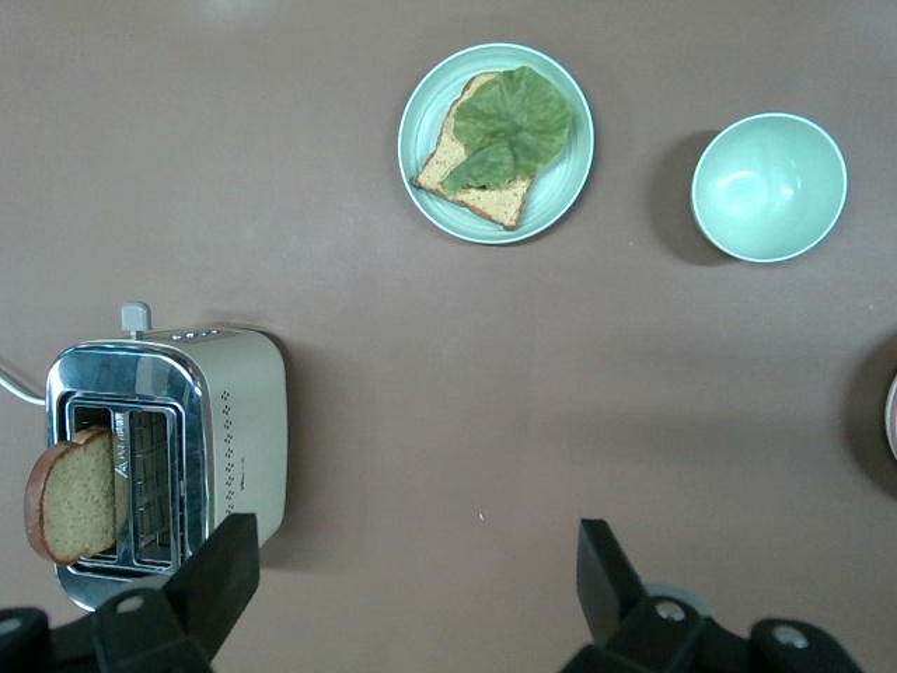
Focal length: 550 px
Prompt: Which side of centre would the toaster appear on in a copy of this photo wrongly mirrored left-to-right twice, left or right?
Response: left

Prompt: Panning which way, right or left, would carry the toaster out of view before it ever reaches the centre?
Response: right

